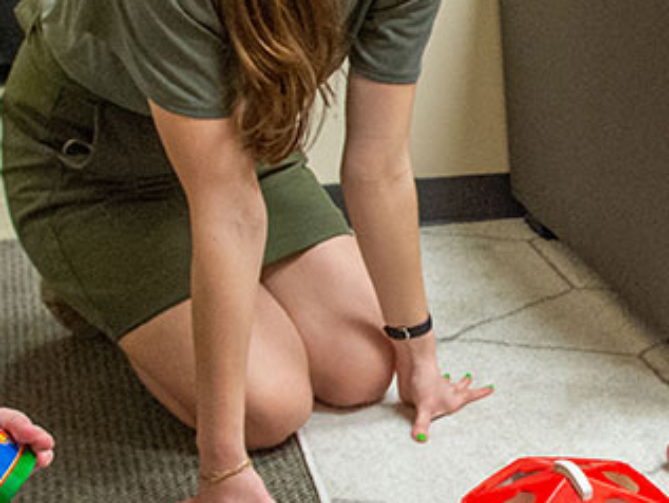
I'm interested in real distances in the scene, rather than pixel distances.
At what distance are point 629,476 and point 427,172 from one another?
1.03 m

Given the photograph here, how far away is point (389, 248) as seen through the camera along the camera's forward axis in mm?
1489

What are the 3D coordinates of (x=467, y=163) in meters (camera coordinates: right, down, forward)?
(0.22, -0.14, 2.14)

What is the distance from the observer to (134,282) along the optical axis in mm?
1496

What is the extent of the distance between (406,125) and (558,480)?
1.61 ft

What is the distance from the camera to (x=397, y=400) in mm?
1578

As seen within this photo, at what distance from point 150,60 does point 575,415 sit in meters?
0.63

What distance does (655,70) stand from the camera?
1.50 meters

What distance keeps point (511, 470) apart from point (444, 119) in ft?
3.37

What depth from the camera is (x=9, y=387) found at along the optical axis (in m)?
1.64

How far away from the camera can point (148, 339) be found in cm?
149

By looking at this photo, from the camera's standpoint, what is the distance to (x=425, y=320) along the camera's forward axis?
4.95 ft

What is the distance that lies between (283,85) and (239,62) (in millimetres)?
46

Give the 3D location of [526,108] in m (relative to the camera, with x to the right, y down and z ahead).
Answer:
(0.30, -0.22, 1.97)

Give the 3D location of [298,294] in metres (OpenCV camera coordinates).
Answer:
(-0.03, 0.05, 1.57)

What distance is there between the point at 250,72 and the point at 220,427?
0.34m

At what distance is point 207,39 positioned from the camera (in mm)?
1251

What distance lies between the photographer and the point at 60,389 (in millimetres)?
1634
